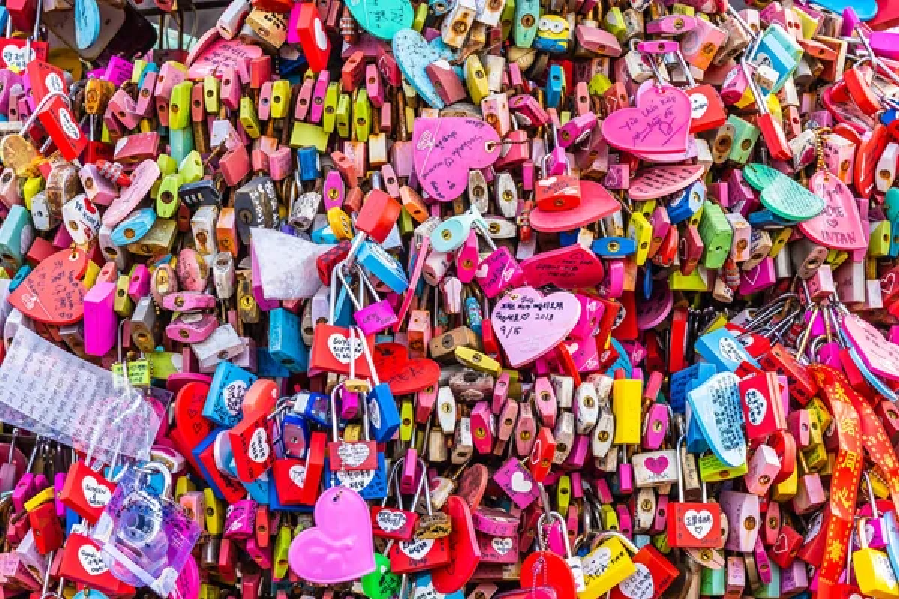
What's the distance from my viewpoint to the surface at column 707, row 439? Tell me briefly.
The camera is 1.26m from the surface at column 707, row 439.

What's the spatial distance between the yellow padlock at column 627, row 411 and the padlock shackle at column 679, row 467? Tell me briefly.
Best guess: 0.06m.

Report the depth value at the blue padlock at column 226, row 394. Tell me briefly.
1.25m or so.

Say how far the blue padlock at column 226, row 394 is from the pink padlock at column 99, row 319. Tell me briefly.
approx 0.13m

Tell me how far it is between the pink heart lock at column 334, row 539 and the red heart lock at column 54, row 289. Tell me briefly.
They're about 0.34m apart.

